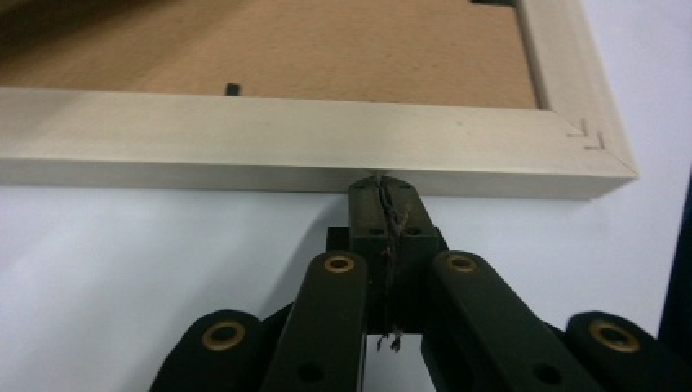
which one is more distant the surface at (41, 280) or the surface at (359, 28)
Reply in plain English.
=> Looking at the surface at (41, 280) and the surface at (359, 28), the one further back is the surface at (359, 28).
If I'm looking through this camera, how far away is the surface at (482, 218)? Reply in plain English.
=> Measured from the camera, the surface at (482, 218) is 14.4 cm away.
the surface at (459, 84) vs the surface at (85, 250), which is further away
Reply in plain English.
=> Of the surface at (459, 84) and the surface at (85, 250), the more distant from the viewpoint is the surface at (459, 84).
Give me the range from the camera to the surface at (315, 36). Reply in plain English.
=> From the lens, the surface at (315, 36) is about 16.7 cm away.
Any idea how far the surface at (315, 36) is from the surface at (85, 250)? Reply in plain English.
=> The distance from the surface at (315, 36) to the surface at (85, 250) is 13.2 cm.
